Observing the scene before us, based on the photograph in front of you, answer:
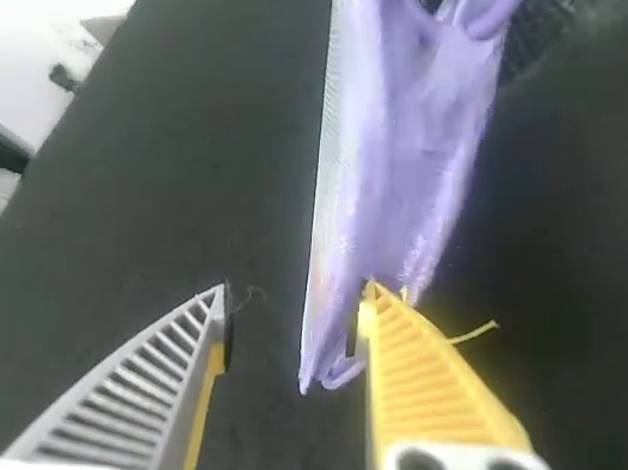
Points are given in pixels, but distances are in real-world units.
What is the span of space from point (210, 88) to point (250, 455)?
0.247 meters

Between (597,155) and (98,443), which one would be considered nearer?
(98,443)

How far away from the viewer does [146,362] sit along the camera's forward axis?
0.101 metres

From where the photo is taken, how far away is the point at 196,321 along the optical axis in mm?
116

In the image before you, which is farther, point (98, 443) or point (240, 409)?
point (240, 409)

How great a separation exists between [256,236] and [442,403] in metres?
0.270

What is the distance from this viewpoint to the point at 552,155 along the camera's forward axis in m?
0.309

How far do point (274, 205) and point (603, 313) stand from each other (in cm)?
19.5

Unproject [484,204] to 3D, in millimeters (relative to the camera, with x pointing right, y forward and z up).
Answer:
(96, 313, 17)

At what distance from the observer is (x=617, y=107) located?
30.3 centimetres

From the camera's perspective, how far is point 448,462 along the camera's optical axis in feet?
0.255

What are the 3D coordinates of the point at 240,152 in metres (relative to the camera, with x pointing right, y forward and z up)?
(-0.051, 0.373, 0.058)

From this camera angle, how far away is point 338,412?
29.6 cm

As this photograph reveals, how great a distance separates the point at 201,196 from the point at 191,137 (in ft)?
0.151

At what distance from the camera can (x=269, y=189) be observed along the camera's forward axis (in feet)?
1.184

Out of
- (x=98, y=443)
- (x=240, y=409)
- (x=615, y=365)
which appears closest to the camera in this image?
(x=98, y=443)

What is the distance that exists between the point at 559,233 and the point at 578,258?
0.017 metres

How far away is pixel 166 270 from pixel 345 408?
0.505ft

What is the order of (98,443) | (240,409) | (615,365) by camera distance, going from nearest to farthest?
1. (98,443)
2. (615,365)
3. (240,409)

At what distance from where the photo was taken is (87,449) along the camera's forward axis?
80 millimetres

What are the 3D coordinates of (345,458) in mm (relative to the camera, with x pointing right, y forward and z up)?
(16, 284, -113)

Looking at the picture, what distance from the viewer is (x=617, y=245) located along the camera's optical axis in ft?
0.889

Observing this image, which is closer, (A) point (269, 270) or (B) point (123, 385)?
(B) point (123, 385)
